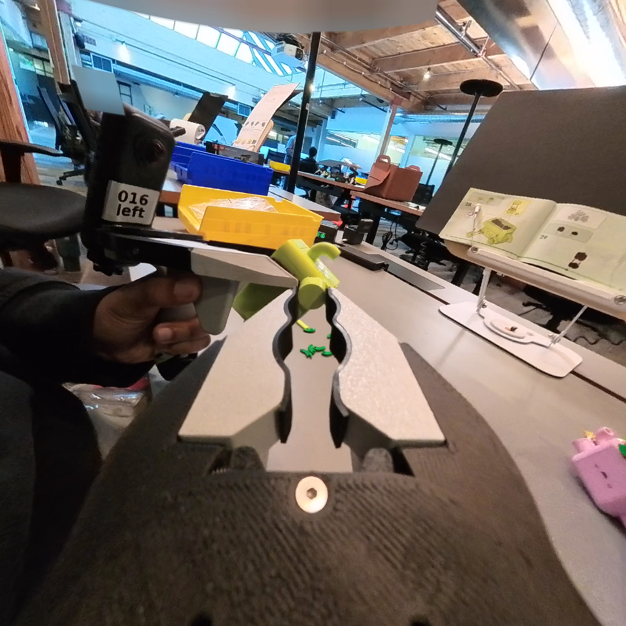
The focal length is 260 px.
Looking through the camera, the lime peg at x=310, y=288 is about 0.14 metres away.
The image puts the stand at x=522, y=261 at a depth of 0.42 metres.
The yellow bin at x=247, y=216 is at a depth of 0.55 metres.
The point at x=441, y=590 and the point at x=603, y=340 differ in depth, and the closer of them is the point at x=441, y=590.
Of the two, the point at x=36, y=229 and the point at x=619, y=469, the one nearest the camera is the point at x=619, y=469.
In this image, the depth of the point at x=86, y=138 is roughly 1.77 metres.
